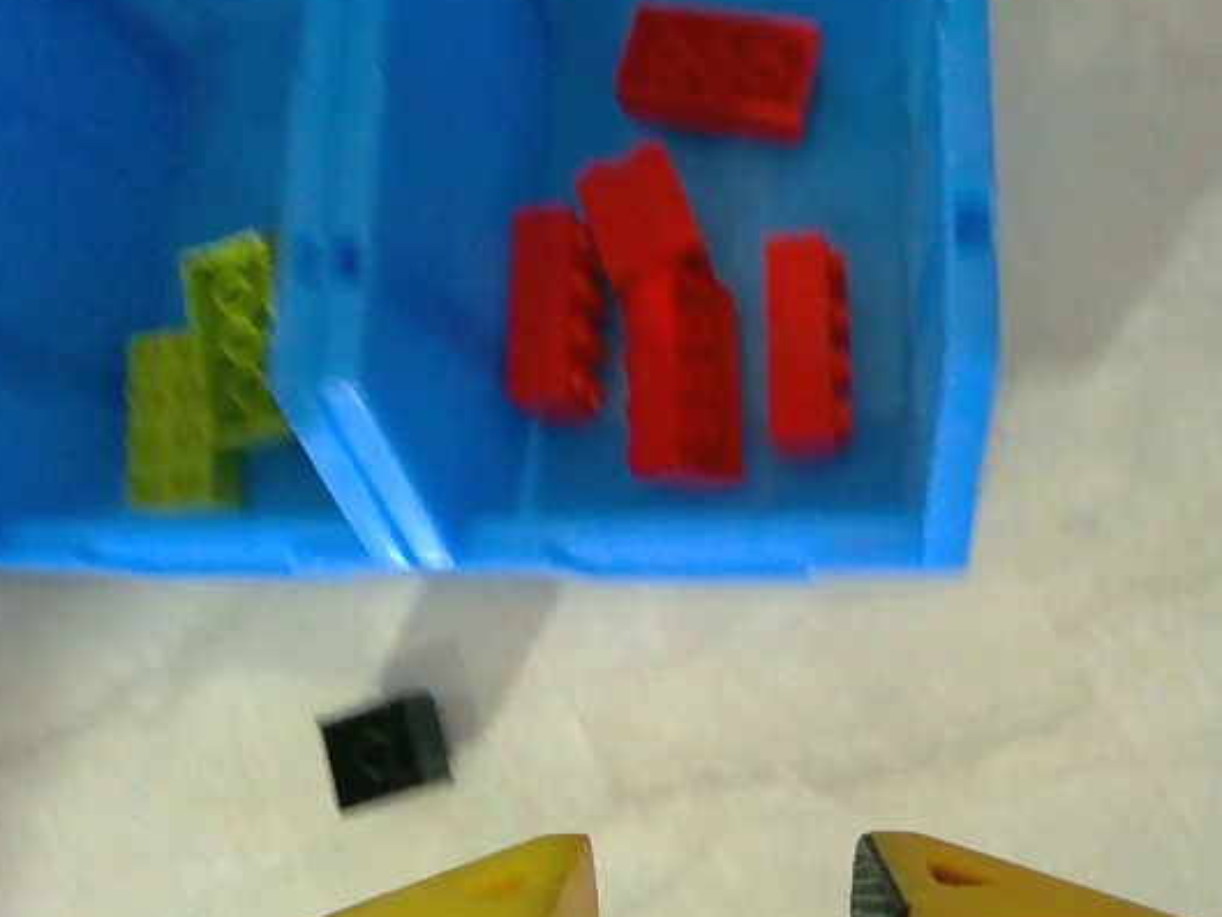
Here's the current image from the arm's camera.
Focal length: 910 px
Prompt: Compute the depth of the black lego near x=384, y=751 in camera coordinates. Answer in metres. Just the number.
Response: 0.287

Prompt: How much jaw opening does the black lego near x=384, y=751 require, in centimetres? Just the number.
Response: 3.6

